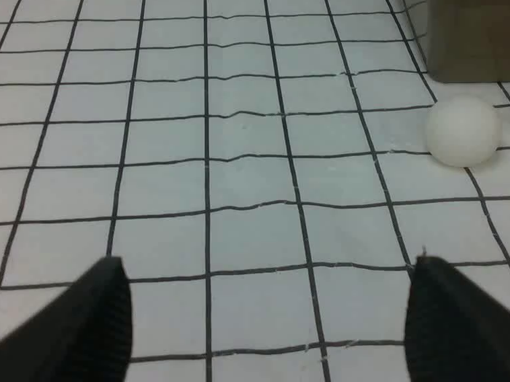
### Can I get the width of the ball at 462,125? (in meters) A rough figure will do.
0.04 m.

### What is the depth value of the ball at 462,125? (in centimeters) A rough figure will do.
32 cm.

